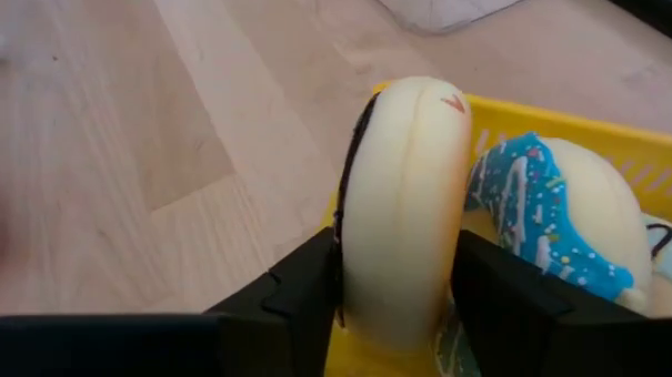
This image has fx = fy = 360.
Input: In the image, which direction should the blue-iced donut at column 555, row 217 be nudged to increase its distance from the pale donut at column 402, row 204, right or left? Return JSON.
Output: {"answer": "right"}
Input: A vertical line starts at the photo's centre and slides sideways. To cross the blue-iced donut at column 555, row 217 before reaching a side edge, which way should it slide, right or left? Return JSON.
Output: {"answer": "right"}
